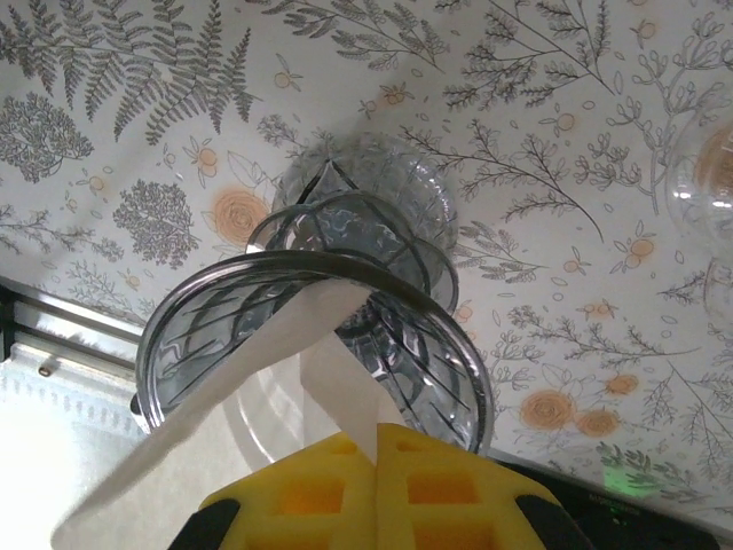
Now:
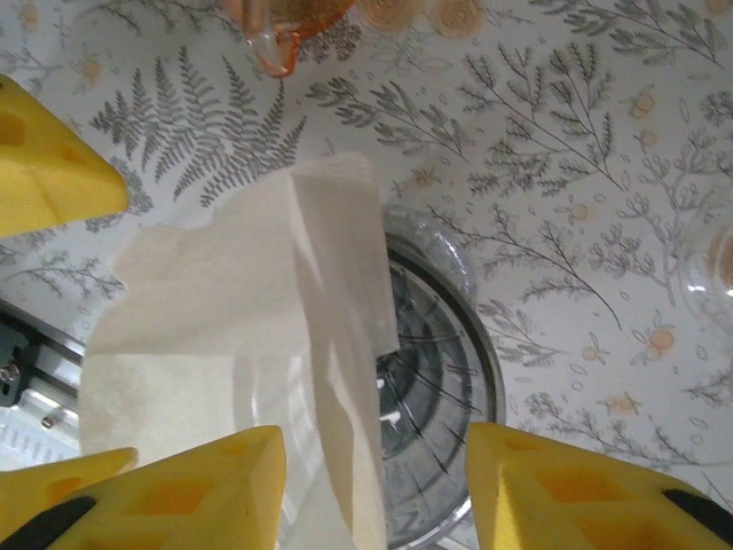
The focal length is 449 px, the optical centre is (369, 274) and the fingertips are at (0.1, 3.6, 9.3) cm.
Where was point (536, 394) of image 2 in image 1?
[518, 307]
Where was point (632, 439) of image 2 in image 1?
[607, 338]
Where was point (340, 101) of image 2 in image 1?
[288, 5]
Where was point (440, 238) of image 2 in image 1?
[416, 169]
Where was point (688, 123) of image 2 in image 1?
[695, 7]
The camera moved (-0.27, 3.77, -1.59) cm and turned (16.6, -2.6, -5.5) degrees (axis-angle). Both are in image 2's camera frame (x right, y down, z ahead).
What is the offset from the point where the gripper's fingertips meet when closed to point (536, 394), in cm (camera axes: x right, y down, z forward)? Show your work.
In image 1: (518, 307)
Lens distortion: small
With the camera's turn undone = (518, 307) rotated by (-16.6, 2.6, 5.5) degrees = (542, 463)
Disparity in y = 463 - 394 = 69 px
Pixels from centre = 463 - 274 = 189 px
Depth = (focal length * move down - pixels from centre * move ahead) / disparity = (449 * 3.77 - 189 * (-1.59)) / 69 = (1692.73 - (-300.51)) / 69 = 1993.24 / 69 = 28.9 cm
Right of the camera = (x - centre x) * depth / focal length = (536 - 369) * 28.9 / 449 = 10.7 cm
Down from the camera = (y - centre y) * depth / focal length = (394 - 274) * 28.9 / 449 = 7.7 cm
From the fingertips = (right, down, depth) - fingertips = (10.7, 7.7, 28.9) - (0.1, 3.6, 9.3) = (10.6, 4.1, 19.6) cm
Between the fingers? no
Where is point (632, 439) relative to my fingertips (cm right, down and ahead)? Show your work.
In image 1: (607, 338)
Lens distortion: small
With the camera's turn undone = (607, 338) rotated by (-16.6, 2.6, 5.5) degrees = (644, 512)
Disparity in y = 512 - 439 = 73 px
Pixels from centre = 512 - 274 = 238 px
Depth = (focal length * move down - pixels from centre * move ahead) / disparity = (449 * 3.77 - 238 * (-1.59)) / 73 = (1692.73 - (-378.42)) / 73 = 2071.15 / 73 = 28.4 cm
Right of the camera ≈ 16.9 cm
Down from the camera ≈ 10.6 cm
From the fingertips = (right, down, depth) - fingertips = (16.9, 10.6, 28.4) - (0.1, 3.6, 9.3) = (16.8, 7.0, 19.1) cm
Between the fingers? no
